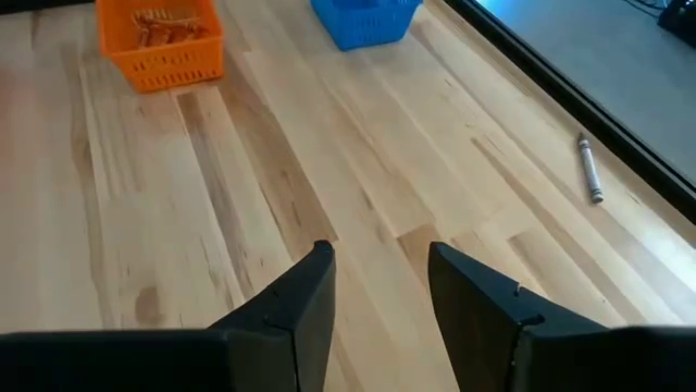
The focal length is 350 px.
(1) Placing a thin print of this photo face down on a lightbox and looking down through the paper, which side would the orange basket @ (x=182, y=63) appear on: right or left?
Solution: right
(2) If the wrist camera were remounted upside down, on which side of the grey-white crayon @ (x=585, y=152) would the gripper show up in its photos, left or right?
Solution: right
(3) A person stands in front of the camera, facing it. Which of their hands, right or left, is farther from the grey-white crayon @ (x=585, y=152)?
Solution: right
